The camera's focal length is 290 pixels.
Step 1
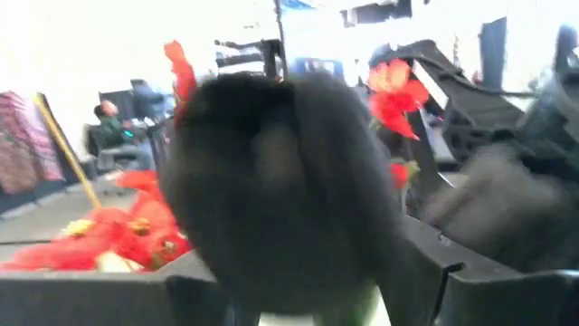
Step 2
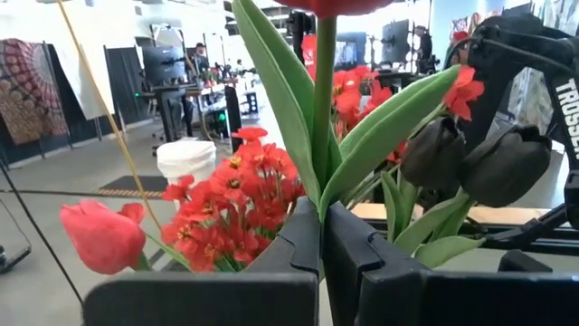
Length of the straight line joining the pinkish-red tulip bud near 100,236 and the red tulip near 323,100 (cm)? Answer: The actual distance between the pinkish-red tulip bud near 100,236 and the red tulip near 323,100 is close to 13.5cm.
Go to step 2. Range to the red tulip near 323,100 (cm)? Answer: Along the camera's viewing axis, the red tulip near 323,100 is 9.4cm out.
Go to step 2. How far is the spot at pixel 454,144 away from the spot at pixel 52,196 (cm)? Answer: The real-world distance between the spot at pixel 454,144 and the spot at pixel 52,196 is approximately 441.3cm.
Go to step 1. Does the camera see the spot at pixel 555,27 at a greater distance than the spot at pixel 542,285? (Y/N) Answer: Y.
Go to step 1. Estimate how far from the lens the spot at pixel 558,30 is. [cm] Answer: The spot at pixel 558,30 sits 291.7cm from the camera.
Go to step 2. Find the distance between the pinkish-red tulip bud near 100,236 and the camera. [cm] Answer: The pinkish-red tulip bud near 100,236 lies at roughly 15.0cm from the camera.
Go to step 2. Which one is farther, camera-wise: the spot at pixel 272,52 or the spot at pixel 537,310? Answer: Comparing how far the spot at pixel 272,52 and the spot at pixel 537,310 are from the camera, the farther is the spot at pixel 272,52.
